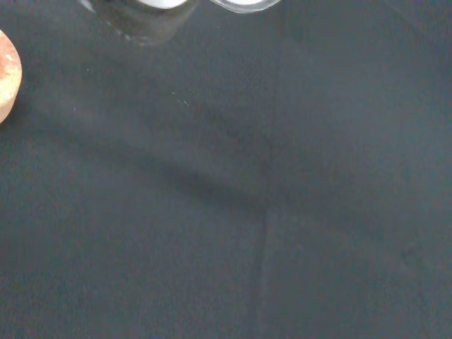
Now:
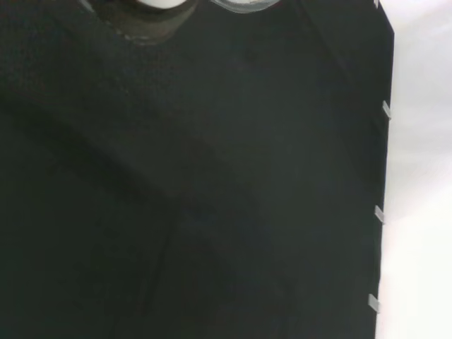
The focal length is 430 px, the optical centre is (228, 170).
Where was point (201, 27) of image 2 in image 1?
[244, 24]
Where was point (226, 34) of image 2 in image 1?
[271, 24]
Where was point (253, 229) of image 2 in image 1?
[353, 208]
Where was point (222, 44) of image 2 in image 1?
[269, 33]
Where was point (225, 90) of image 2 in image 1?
[284, 76]
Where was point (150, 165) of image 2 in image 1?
[225, 167]
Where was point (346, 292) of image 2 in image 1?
out of view
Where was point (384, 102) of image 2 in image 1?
out of view
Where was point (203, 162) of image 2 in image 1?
[280, 152]
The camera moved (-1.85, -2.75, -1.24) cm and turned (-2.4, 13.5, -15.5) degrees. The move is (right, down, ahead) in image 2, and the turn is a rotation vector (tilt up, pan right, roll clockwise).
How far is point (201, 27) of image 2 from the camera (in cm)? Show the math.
Match in image 1: (244, 24)
Lens distortion: small
Corrected for the turn = (244, 24) rotated by (2.4, -13.5, 15.5) degrees = (185, -2)
Disparity in y = -2 - 27 = -29 px
Pixels from centre = -2 - 170 = -172 px
Depth = (focal length × move down - pixels from centre × move ahead) / disparity = (430 × (-2.75) - (-172) × (-1.24)) / (-29) = (-1182.5 - 213.28) / (-29) = -1395.78 / (-29) = 48.1 cm
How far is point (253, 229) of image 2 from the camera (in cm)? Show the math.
Match in image 1: (353, 208)
Lens distortion: small
Corrected for the turn = (353, 208) rotated by (2.4, -13.5, 15.5) degrees = (238, 206)
Disparity in y = 206 - 229 = -23 px
Pixels from centre = 206 - 170 = 36 px
Depth = (focal length × move down - pixels from centre × move ahead) / disparity = (430 × (-2.75) - 36 × (-1.24)) / (-23) = (-1182.5 - (-44.64)) / (-23) = -1137.86 / (-23) = 49.5 cm
